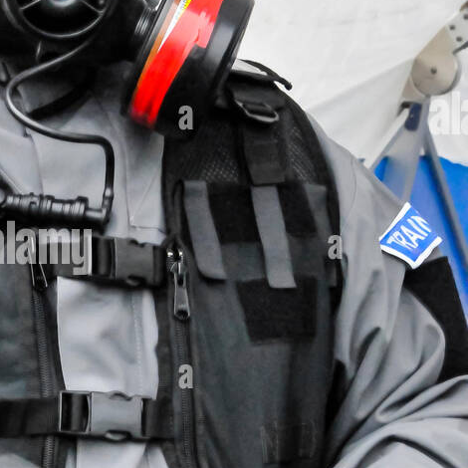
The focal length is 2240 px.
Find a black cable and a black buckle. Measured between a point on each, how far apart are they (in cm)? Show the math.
Black cable: pixel (64, 134), depth ≈ 164.4 cm
Black buckle: pixel (120, 262), depth ≈ 163.4 cm
Offset across the image ≈ 10.2 cm
Depth offset = 164.4 - 163.4 = 1.0 cm
Straight-line distance = sqrt(offset across the image^2 + depth offset^2) = sqrt(10.2^2 + 1.0^2) = 10.2 cm
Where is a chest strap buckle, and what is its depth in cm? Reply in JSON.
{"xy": [101, 415], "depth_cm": 158.9}
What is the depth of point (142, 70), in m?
1.66
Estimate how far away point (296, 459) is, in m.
1.67
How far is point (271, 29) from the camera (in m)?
2.30
